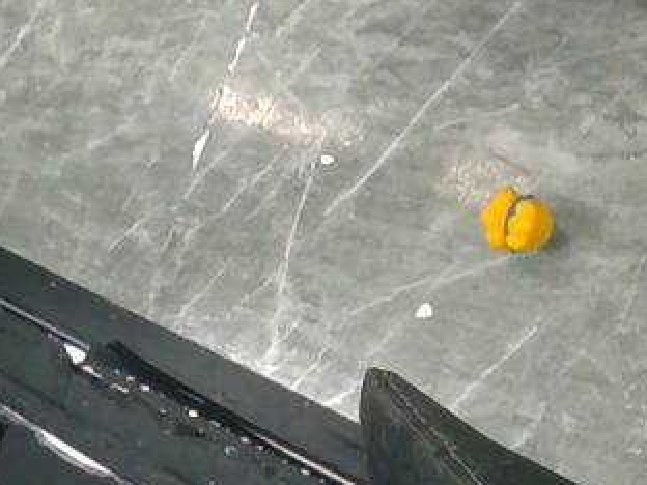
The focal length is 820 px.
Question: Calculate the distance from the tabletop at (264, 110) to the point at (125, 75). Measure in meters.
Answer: Around 0.112 m.

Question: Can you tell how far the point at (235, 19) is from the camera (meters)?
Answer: The depth is 0.529 m.

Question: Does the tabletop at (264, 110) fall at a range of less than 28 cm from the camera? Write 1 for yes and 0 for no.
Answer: 0

